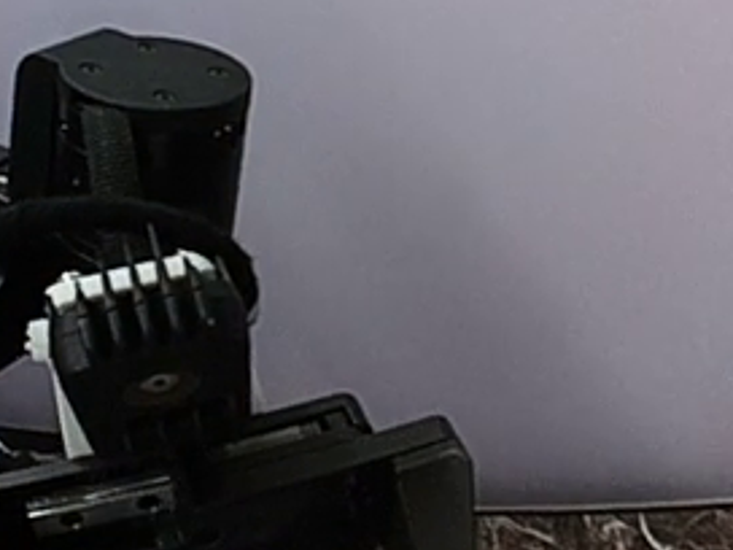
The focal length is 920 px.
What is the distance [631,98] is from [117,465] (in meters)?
0.42

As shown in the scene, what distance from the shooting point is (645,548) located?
2.012 ft

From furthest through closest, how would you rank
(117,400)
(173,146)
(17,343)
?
(17,343) → (173,146) → (117,400)

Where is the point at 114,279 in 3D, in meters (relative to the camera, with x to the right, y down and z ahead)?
(-0.045, 0.001, 0.161)

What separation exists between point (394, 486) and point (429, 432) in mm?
17

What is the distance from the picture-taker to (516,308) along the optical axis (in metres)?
0.61

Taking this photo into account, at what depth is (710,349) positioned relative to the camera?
0.64m

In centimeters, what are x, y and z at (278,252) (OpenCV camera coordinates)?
(-5.6, -1.5, 58.7)

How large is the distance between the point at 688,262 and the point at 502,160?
0.15 meters

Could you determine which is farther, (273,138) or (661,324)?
(661,324)

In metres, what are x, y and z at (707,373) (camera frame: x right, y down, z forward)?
(0.249, 0.076, 0.646)

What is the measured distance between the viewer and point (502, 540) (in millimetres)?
617

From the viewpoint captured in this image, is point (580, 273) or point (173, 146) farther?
point (580, 273)

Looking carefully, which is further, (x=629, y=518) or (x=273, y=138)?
(x=629, y=518)

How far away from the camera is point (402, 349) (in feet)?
2.05

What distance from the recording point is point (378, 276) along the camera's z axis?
0.60 m

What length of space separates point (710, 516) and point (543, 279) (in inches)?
9.02

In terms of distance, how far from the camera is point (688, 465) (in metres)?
0.69

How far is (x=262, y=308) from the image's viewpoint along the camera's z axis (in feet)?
1.99

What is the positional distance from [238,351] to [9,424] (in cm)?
53.5

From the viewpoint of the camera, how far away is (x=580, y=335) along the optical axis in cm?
62.4

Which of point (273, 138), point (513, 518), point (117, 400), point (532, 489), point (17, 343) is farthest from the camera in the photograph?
point (532, 489)

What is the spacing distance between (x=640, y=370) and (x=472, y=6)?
0.29 metres
